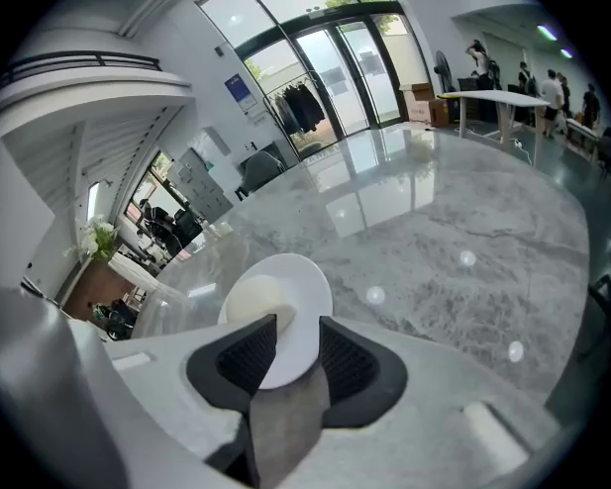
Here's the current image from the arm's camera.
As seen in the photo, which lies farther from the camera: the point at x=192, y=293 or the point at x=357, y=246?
point at x=192, y=293
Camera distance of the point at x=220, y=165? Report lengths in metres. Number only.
2.33
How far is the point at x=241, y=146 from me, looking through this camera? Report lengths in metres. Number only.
2.49
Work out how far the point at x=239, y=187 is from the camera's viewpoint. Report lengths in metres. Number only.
1.36
